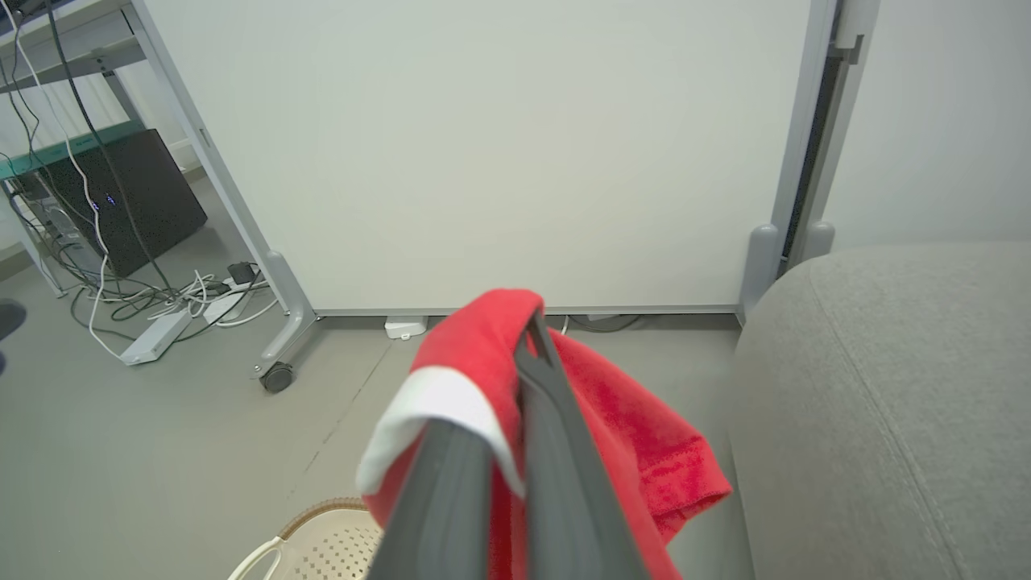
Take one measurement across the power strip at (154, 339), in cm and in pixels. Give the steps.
Actual size ≈ 21.4 cm
Opposite edges: (131, 365), (184, 309)
Size in the image = √((184 - 131)² + (365 - 309)²) = 77 px
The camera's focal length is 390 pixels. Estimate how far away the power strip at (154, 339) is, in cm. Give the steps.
Distance = focal length × actual size / size in the image = 390 × 21.4 / 77 = 108.4 cm
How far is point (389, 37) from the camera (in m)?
0.556
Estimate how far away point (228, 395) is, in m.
0.841
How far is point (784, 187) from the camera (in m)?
0.579
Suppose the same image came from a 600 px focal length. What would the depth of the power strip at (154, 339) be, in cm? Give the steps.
Distance = focal length × actual size / size in the image = 600 × 21.4 / 77 = 166.8 cm
